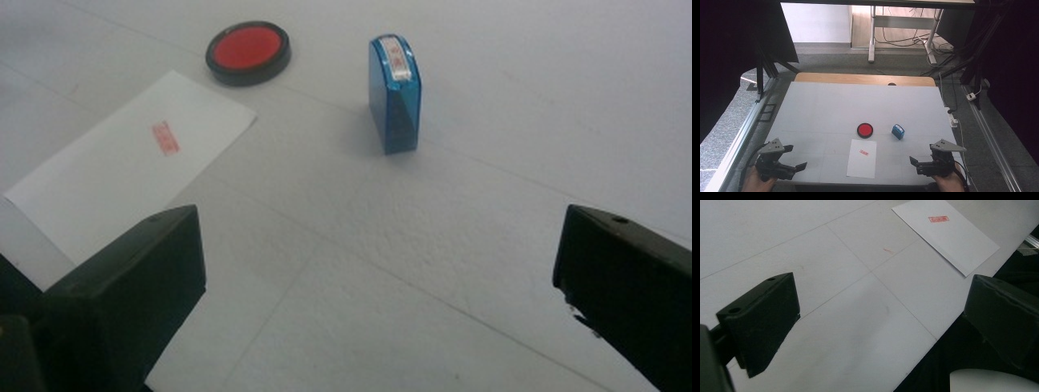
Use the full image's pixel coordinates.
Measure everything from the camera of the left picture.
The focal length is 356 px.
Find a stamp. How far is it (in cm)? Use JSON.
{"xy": [394, 93], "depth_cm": 18.9}
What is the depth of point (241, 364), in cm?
17.3
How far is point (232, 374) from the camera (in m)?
0.17
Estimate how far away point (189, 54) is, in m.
0.31
